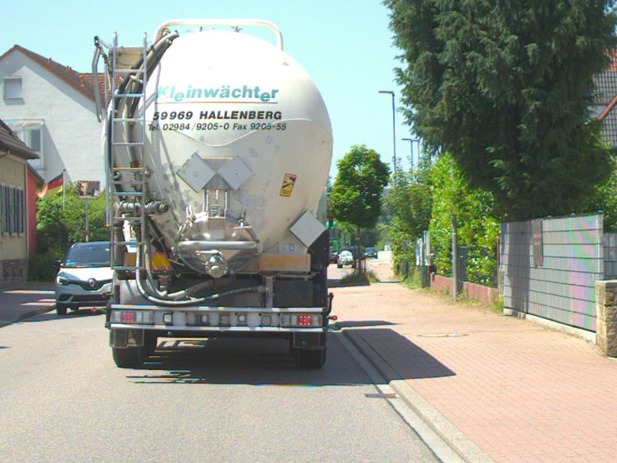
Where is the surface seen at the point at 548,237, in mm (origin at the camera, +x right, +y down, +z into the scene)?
(4190, 109, 34317)

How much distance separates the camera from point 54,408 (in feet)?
57.3

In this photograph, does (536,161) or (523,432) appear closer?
(523,432)

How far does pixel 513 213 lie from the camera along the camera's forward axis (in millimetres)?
38338

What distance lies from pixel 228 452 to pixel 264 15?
8028 millimetres

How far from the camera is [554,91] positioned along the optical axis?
3308 cm

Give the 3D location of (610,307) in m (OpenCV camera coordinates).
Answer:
(4.25, 1.05, 27.63)

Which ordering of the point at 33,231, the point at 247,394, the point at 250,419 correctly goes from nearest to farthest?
1. the point at 250,419
2. the point at 247,394
3. the point at 33,231

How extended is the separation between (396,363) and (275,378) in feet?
9.03

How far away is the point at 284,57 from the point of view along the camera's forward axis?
20750 millimetres

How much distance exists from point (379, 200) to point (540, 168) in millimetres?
38965

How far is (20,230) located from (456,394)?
154 feet

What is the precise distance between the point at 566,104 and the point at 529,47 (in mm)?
1185

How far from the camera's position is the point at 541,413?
17044 mm

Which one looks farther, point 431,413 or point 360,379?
point 360,379

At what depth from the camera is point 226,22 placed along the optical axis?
69.5 ft

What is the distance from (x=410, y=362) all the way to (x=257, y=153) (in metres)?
4.87

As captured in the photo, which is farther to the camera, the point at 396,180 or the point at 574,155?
the point at 396,180

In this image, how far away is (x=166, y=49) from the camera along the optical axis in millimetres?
20722

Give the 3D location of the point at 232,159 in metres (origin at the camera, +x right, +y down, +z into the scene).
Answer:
(-0.79, -0.73, 20.36)

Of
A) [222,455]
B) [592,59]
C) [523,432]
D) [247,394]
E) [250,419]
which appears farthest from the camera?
[592,59]

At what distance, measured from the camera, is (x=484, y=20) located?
3353cm

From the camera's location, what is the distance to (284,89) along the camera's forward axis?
20.6 meters
